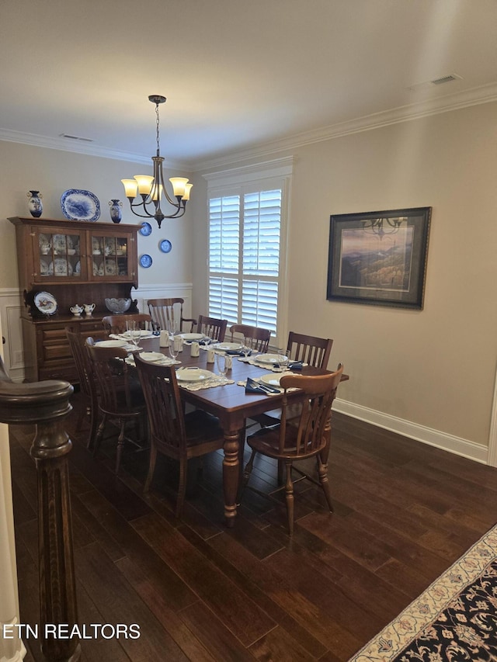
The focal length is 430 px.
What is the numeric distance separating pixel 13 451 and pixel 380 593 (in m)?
2.85

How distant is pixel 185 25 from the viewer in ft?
7.93

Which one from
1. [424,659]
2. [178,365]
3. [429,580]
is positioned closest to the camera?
[424,659]

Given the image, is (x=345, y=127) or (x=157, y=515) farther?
(x=345, y=127)

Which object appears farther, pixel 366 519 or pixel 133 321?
pixel 133 321

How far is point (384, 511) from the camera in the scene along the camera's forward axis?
2750 millimetres

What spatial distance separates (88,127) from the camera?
14.6ft

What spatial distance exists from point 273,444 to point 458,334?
1911 mm

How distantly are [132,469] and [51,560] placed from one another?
7.32 ft

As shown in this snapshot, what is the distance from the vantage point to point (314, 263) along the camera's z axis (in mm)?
4641

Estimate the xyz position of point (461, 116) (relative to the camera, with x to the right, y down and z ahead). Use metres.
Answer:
(1.66, -1.67, 3.38)

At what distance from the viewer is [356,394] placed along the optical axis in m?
4.37

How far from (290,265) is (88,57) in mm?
2749

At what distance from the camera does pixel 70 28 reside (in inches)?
97.5

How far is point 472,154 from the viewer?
3342 millimetres

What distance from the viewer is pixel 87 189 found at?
5.31m

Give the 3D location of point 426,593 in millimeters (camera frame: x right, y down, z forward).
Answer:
(853, 1256, 2080)

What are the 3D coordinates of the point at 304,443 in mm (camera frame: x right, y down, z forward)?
(332, 673, 2600)

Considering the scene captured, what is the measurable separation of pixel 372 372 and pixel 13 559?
342 centimetres

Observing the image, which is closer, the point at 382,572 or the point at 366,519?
the point at 382,572

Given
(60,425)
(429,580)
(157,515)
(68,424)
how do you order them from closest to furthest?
(60,425)
(429,580)
(157,515)
(68,424)

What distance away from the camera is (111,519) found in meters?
2.59

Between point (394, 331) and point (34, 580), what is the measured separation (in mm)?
3253
